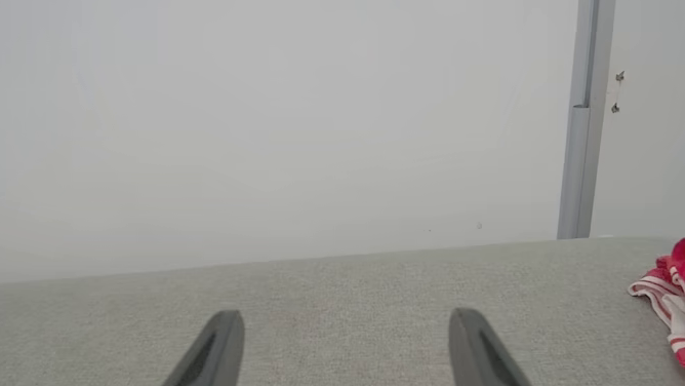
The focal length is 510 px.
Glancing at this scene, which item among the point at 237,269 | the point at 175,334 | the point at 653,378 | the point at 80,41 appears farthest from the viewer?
the point at 80,41

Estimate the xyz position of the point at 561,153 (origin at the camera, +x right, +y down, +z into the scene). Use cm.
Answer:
(27.3, -4.8, 64.1)

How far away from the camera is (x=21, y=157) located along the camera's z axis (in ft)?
2.078

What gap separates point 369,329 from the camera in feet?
1.130

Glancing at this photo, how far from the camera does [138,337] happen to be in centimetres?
36.3

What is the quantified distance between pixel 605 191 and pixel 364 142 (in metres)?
0.331

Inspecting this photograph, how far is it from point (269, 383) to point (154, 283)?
8.04 inches

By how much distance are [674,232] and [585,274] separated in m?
0.387

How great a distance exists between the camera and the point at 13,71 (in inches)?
23.59

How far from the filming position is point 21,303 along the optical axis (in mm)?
448

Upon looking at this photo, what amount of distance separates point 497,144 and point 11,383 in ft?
1.815

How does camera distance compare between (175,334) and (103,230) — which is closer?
(175,334)

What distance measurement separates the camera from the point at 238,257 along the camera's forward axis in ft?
2.219

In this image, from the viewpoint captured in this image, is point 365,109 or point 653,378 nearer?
point 653,378

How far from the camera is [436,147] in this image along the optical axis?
63.7 centimetres

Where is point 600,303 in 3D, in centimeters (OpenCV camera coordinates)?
(18.6, 8.0, 36.1)

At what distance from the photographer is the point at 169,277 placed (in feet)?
1.532

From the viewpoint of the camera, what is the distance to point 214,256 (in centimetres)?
67.6

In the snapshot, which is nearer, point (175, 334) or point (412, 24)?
point (175, 334)

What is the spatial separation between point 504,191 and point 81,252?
56.7 cm

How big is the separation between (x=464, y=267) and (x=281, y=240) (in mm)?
305

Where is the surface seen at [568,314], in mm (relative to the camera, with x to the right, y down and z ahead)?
(158, 85, 349)

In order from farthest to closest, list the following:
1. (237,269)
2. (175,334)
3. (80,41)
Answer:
(80,41) > (237,269) > (175,334)
